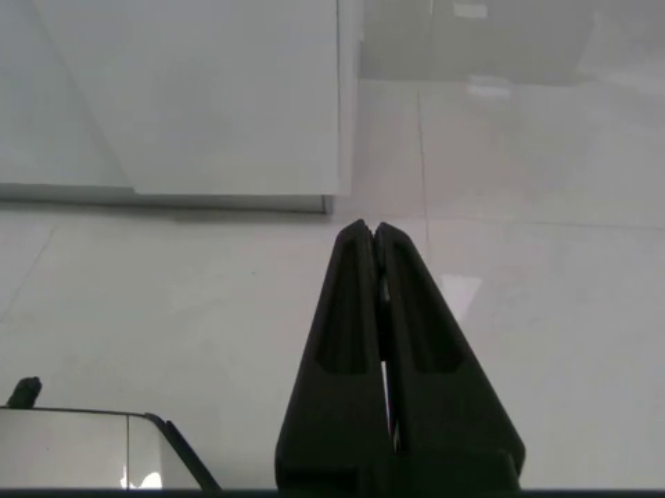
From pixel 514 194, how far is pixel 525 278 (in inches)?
8.35

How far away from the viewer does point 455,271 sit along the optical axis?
0.810 metres

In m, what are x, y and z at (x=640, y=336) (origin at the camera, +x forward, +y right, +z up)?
(0.712, 0.495, -0.141)

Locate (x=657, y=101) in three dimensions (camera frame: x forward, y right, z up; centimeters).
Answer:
(110.5, 80.9, 36.8)

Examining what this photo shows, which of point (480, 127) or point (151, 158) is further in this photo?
point (480, 127)

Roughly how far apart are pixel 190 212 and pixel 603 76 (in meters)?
1.098

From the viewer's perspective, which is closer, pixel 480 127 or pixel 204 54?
pixel 204 54

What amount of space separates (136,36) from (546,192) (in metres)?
0.786

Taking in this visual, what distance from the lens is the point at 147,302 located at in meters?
0.796

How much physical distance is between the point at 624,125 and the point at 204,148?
955 millimetres

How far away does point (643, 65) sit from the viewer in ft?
3.963

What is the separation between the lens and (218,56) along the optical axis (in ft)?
2.050

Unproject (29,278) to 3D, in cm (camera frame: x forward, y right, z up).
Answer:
(84.7, -55.7, -5.5)

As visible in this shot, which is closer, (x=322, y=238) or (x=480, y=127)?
(x=322, y=238)

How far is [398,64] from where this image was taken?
3.930ft

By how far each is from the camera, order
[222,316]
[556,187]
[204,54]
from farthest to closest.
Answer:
[556,187] → [222,316] → [204,54]

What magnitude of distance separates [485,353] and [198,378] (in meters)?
0.448

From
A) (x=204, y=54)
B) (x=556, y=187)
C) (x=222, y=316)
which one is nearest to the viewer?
(x=204, y=54)

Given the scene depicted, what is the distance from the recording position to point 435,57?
117.3 centimetres

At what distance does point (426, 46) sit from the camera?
1156mm

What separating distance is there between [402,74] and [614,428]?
0.947 m

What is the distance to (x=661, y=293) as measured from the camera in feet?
2.493

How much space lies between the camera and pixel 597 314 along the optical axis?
29.18 inches
